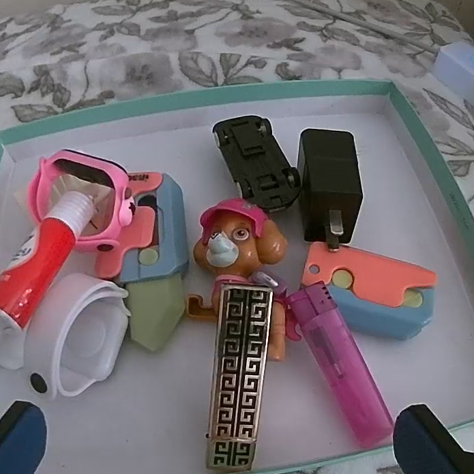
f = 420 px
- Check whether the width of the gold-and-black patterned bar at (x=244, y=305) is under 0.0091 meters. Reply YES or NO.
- NO
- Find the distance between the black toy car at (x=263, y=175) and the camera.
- 22.9 centimeters
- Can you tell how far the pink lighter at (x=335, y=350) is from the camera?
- 18.2 centimeters
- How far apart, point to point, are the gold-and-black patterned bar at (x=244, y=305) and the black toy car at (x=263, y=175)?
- 9.2 centimeters
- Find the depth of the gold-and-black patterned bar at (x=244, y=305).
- 16.9 centimeters
